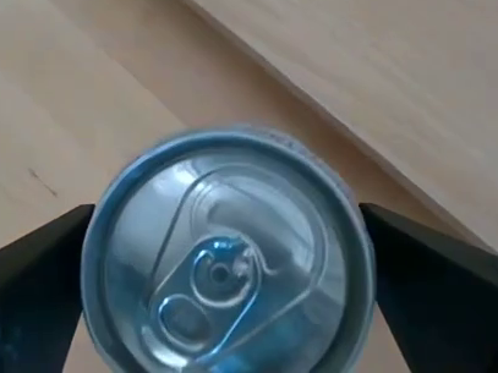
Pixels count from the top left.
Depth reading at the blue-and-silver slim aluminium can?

Looks like 8.0 cm.

